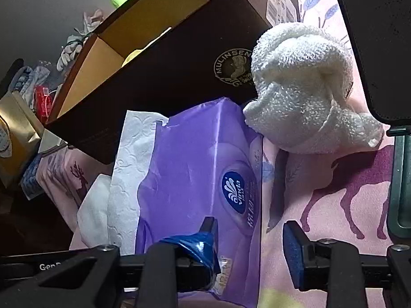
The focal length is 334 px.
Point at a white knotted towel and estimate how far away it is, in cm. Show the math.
Pixel: (307, 91)
Endpoints: (311, 26), (314, 154)
Apparent size = sqrt((314 - 311)**2 + (154 - 26)**2) = 128 px
Actual size ~ 8.7 cm
Depth = focal length * actual size / apparent size = 334 * 8.7 / 128 = 22.7 cm
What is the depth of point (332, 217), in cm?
21.8
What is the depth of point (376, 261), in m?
0.09
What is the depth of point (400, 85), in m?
0.15
